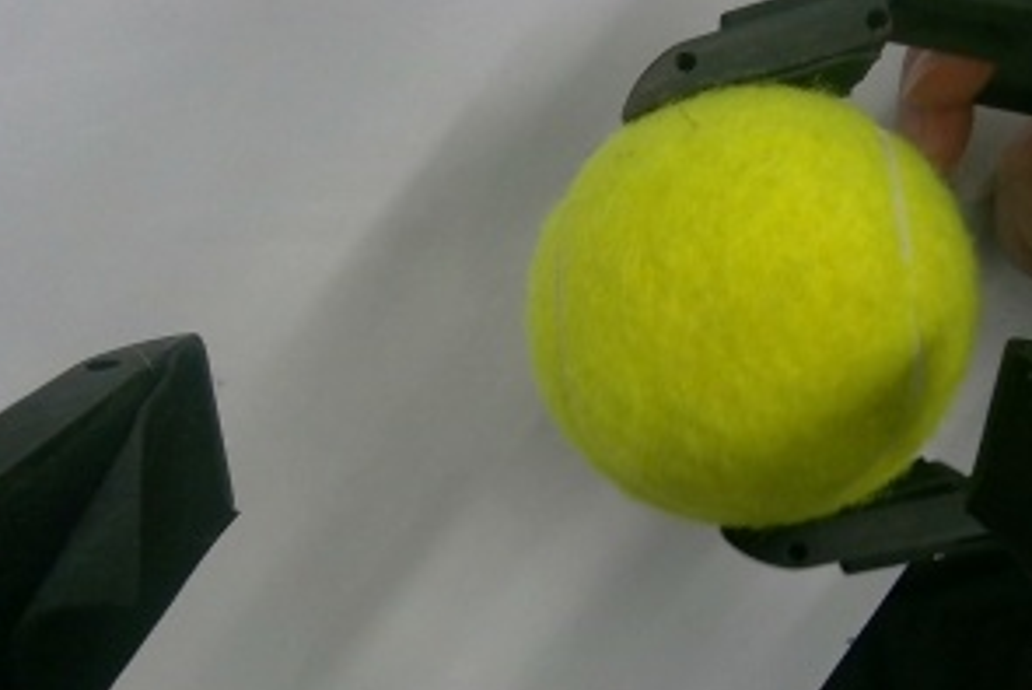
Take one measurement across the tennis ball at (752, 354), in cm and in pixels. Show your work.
Physical size ≈ 5.9 cm
Edge pixels: (752, 89), (752, 523)
Size in the image = 523 - 89 = 434 px
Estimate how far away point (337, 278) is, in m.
0.179
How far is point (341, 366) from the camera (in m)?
0.181
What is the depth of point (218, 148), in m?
0.171
